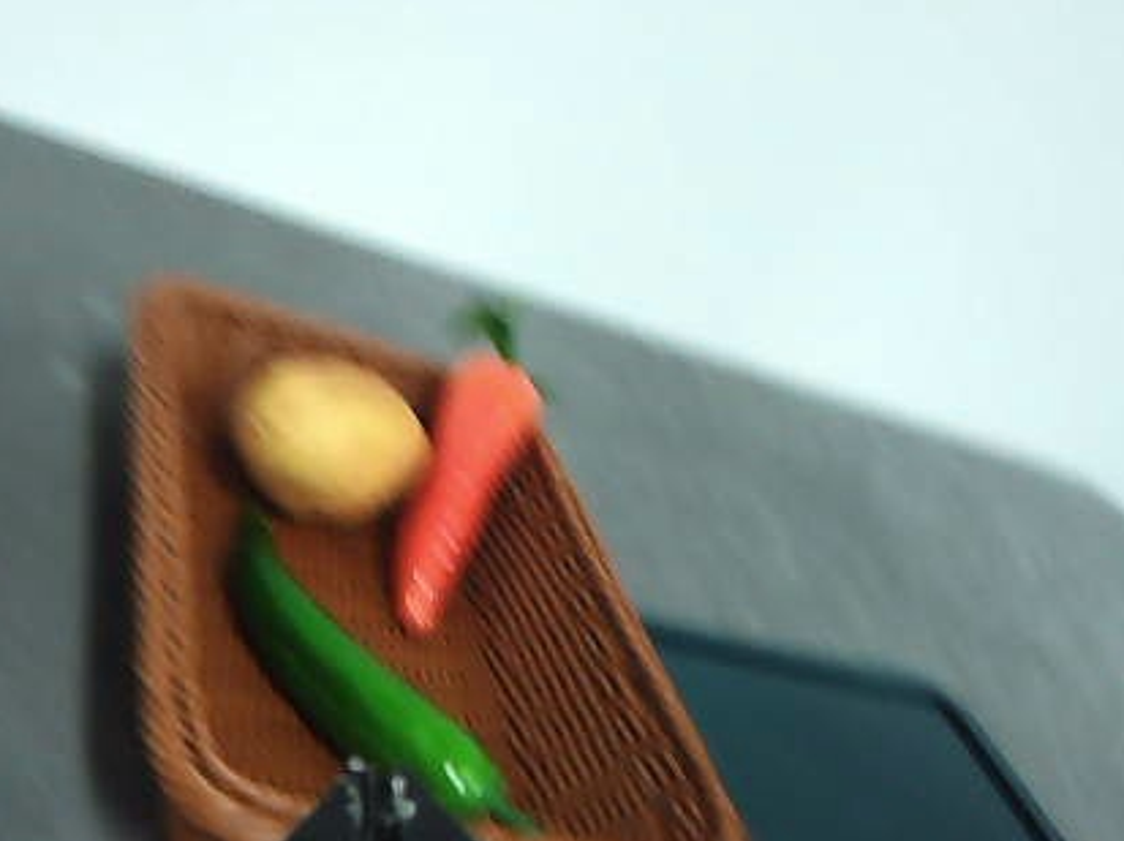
Which is nearest the camera out of the brown wicker basket seen at x=610, y=766 and the red-orange carrot seen at x=458, y=483?
=> brown wicker basket
Confirm or deny: the yellow-brown potato seen at x=330, y=436 is wider than 5 centimetres. Yes or no?
=> Yes
Work out whether the dark-green pepper seen at x=355, y=679 or the yellow-brown potato seen at x=330, y=436 is the more distant one.
=> yellow-brown potato
